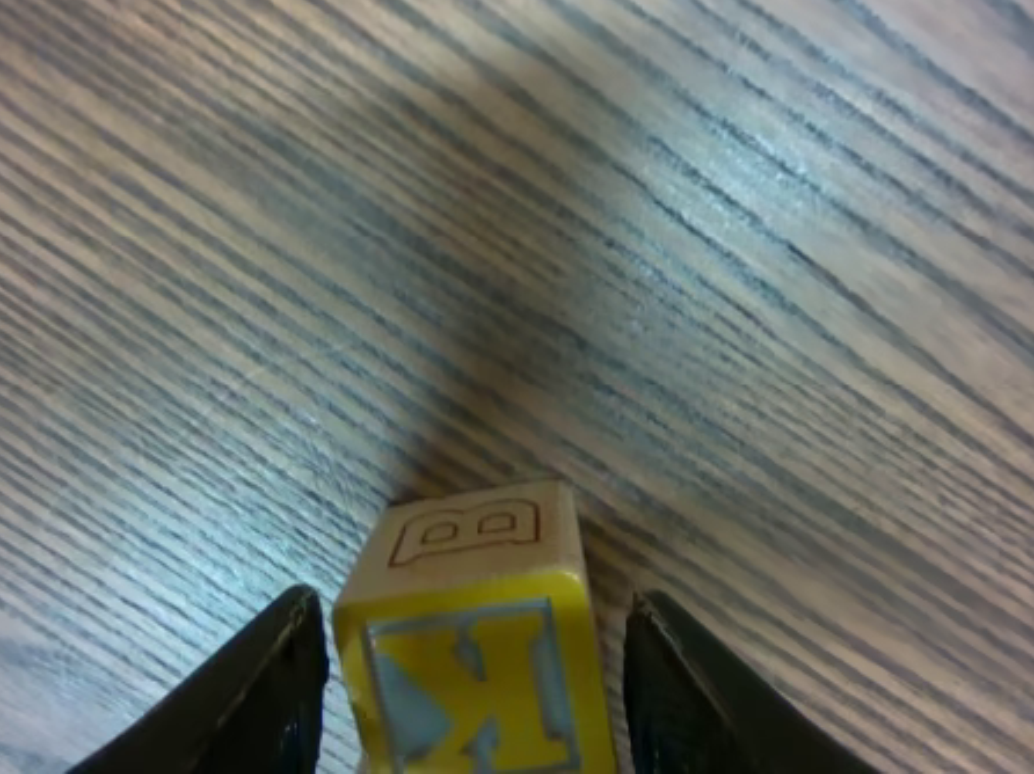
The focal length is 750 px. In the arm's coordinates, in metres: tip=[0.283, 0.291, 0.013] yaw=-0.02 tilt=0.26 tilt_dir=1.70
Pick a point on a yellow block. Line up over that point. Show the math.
Yellow block: at (478, 633)
Where the gripper would land: (470, 630)
Offset right in the image ≈ 0.002 m
Offset up in the image ≈ 0.006 m
Image right, in the arm's axes = (cos(yaw), sin(yaw)) = (cos(-0.02), sin(-0.02)) = (1.000, -0.020)
Image up, in the arm's axes = (-sin(yaw), cos(yaw)) = (0.020, 1.000)
Move = offset right × image right + offset up × image up = 0.002 × (1.000, -0.020) + 0.006 × (0.020, 1.000) = (0.002, 0.006) m
Goal = tip + move = (0.283, 0.291) + (0.002, 0.006) = (0.285, 0.297) m
Length of the move = √(0.002² + 0.006²) = 0.006 m
Lined up to begin with (within 0.02 m)? 0.006 < 0.02, so yes
